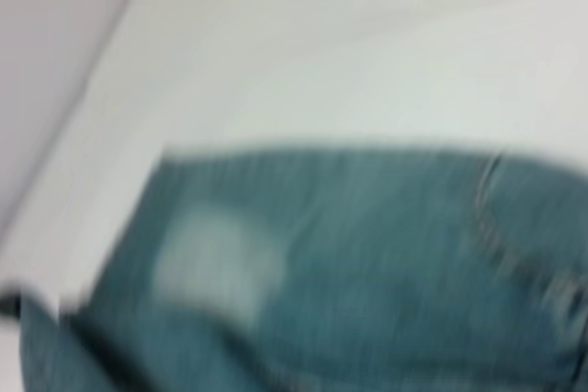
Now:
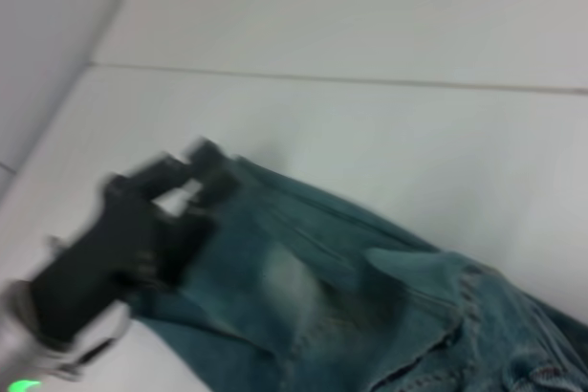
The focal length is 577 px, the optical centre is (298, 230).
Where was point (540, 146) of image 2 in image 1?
[472, 69]
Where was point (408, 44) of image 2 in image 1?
[344, 21]
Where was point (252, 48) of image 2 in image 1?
[210, 68]
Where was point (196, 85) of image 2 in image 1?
[163, 115]
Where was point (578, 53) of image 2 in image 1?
out of view
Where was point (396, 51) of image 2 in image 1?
[334, 30]
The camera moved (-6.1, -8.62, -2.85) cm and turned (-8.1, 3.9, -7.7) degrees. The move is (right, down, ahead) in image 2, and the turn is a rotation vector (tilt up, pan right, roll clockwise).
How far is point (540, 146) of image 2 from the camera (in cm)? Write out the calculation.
Match in image 1: (472, 69)
Lens distortion: small
With the camera's turn undone = (472, 69) rotated by (8.1, -3.9, 7.7) degrees = (463, 5)
Disparity in y = 5 − 146 = -141 px
Pixels from centre = 5 − 230 = -225 px
Depth = (focal length × move down − pixels from centre × move ahead) ÷ disparity = (577 × (-8.62) − (-225) × (-2.85)) ÷ (-141) = (-4973.74 − 641.25) ÷ (-141) = -5614.99 ÷ (-141) = 39.8 cm
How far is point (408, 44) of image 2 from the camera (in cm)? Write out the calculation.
Match in image 1: (344, 21)
Lens distortion: small
With the camera's turn undone = (344, 21) rotated by (8.1, -3.9, 7.7) degrees = (341, -69)
Disparity in y = -69 − 44 = -113 px
Pixels from centre = -69 − 230 = -299 px
Depth = (focal length × move down − pixels from centre × move ahead) ÷ disparity = (577 × (-8.62) − (-299) × (-2.85)) ÷ (-113) = (-4973.74 − 852.15) ÷ (-113) = -5825.89 ÷ (-113) = 51.6 cm
